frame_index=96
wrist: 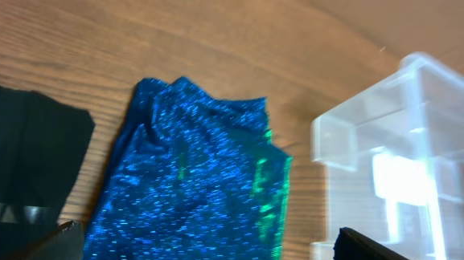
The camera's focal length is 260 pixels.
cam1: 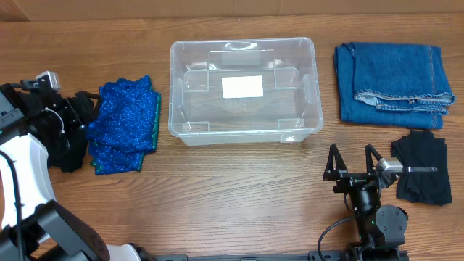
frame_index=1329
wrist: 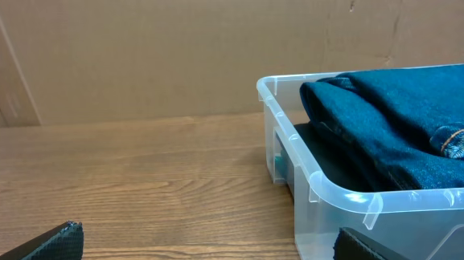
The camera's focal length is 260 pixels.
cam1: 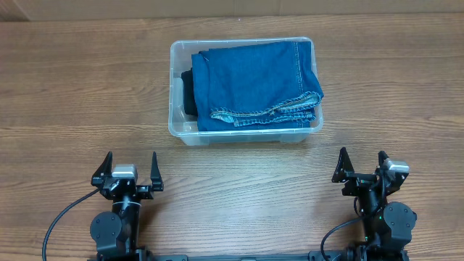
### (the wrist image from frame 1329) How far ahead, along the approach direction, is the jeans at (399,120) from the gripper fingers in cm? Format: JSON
{"estimate_cm": 15.1}

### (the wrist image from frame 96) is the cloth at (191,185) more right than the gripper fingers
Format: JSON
{"estimate": false}

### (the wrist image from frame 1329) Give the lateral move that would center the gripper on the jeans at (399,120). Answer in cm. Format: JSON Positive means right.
{"right_cm": 17.5}

